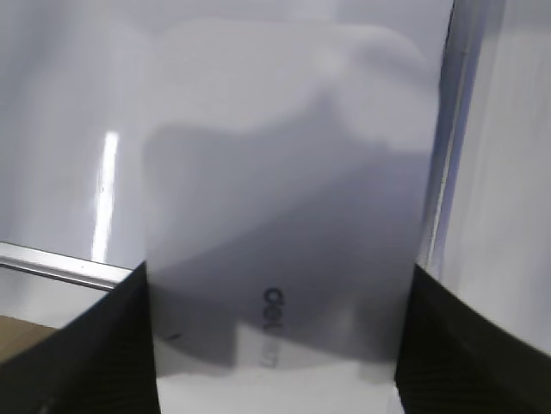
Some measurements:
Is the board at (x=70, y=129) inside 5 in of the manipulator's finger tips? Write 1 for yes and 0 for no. 0
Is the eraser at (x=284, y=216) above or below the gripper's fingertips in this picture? above
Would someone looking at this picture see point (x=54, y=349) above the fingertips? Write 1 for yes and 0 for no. 0
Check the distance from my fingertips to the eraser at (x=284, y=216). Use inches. 1.4
